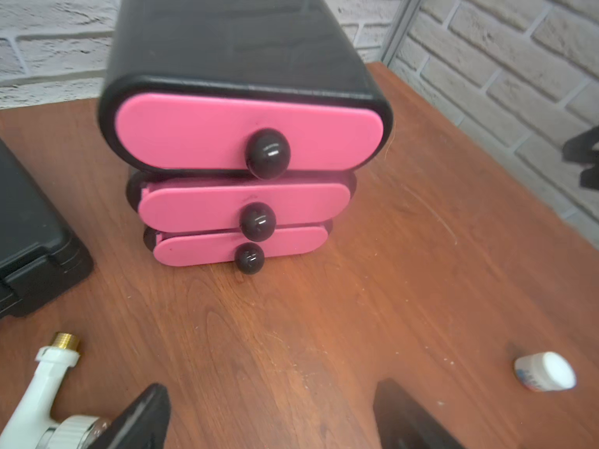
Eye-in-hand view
From the fingertips, the distance to the white-lidded paint can seen at [546, 377] comes to 33 centimeters.
